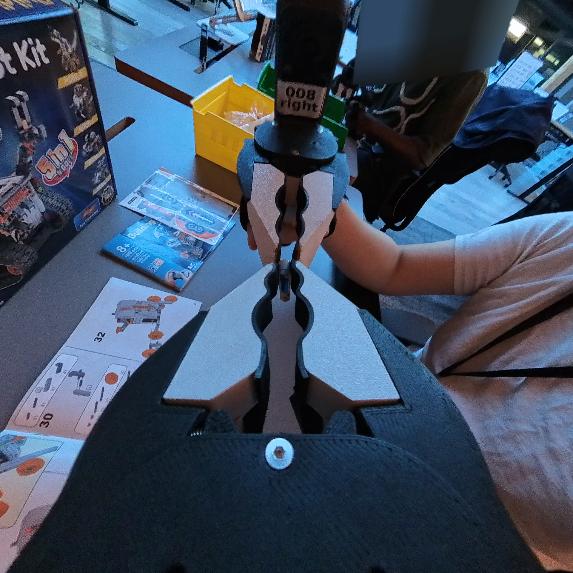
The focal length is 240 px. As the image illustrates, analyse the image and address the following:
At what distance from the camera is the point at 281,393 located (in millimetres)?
336

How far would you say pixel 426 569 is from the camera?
37 millimetres

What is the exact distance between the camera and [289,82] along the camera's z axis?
0.607ft

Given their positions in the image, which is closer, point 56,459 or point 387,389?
point 387,389

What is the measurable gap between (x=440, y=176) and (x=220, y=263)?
118.8cm

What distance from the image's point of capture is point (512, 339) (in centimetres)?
34.7

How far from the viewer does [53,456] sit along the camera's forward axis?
219 mm

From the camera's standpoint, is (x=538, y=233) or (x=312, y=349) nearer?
(x=312, y=349)

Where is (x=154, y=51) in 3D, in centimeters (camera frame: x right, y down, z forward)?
(-39.8, -70.8, 72.3)

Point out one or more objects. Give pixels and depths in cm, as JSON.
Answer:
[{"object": "blue booklet", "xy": [167, 248], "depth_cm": 38.5}, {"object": "small grey holed beam", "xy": [285, 284], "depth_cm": 14.8}, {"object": "open instruction sheet", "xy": [124, 334], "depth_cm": 30.1}, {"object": "grey table", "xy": [149, 146], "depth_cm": 49.4}, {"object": "yellow bin", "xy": [217, 124], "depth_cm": 46.8}, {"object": "dark kit box", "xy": [47, 140], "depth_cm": 24.6}]

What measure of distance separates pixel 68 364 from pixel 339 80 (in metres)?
1.217

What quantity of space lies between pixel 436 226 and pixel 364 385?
2862 mm

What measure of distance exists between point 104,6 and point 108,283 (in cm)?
343.6

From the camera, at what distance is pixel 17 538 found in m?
0.190

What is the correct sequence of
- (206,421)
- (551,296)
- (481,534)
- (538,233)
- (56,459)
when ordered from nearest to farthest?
(481,534) < (206,421) < (56,459) < (551,296) < (538,233)

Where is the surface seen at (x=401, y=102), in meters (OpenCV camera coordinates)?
(0.453, -0.722, 0.945)

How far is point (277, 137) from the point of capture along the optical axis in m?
0.203

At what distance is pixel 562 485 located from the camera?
0.847 feet
